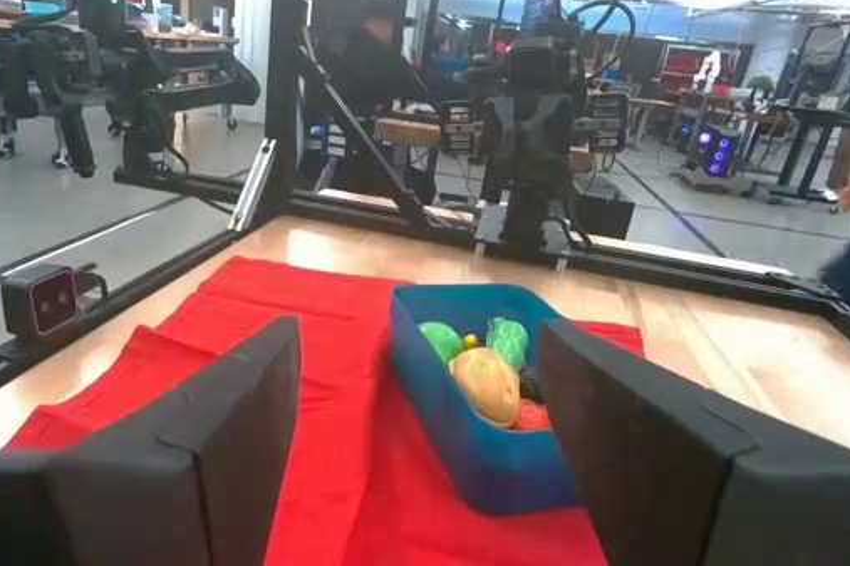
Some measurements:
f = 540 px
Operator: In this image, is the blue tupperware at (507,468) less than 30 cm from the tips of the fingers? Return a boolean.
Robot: true
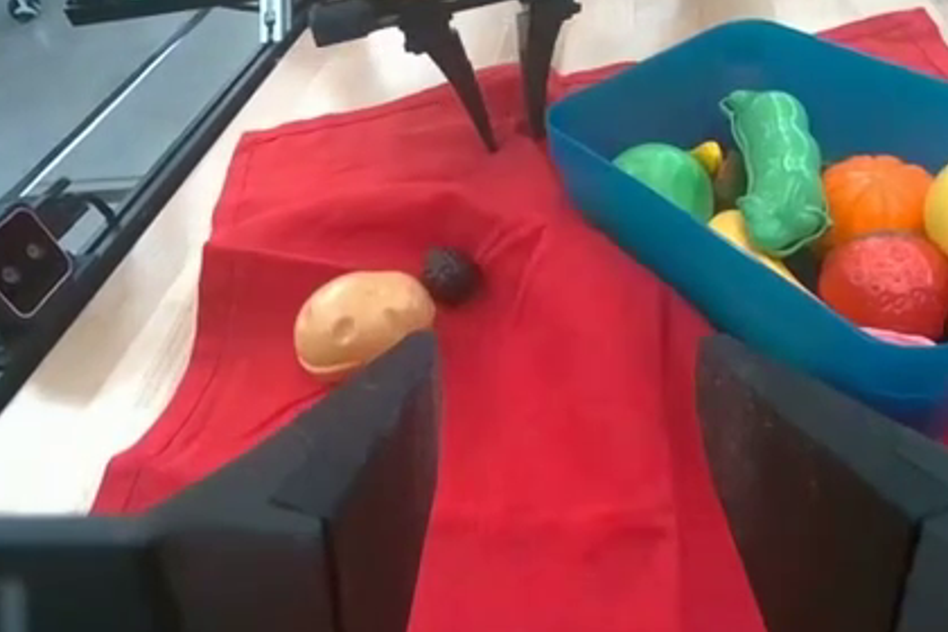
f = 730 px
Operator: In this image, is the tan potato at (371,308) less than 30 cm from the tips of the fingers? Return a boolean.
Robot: true
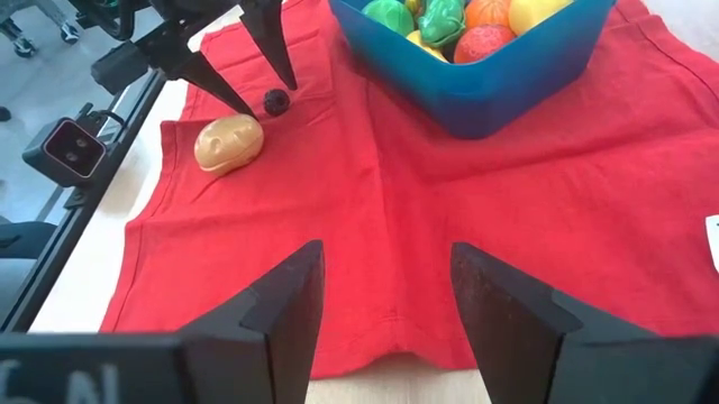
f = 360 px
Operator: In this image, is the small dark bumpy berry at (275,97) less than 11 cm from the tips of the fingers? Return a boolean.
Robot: false
